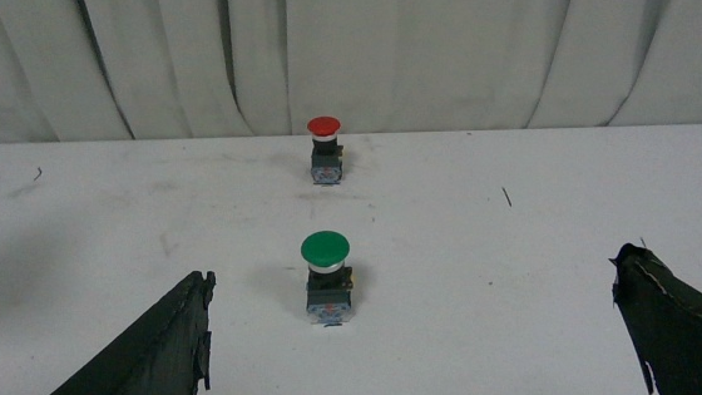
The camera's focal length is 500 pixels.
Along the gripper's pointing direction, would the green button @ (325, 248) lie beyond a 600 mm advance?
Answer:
No.
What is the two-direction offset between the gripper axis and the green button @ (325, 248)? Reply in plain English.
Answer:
To line the gripper up with the green button @ (325, 248) in its own frame, it should move 30 mm left and 184 mm down.
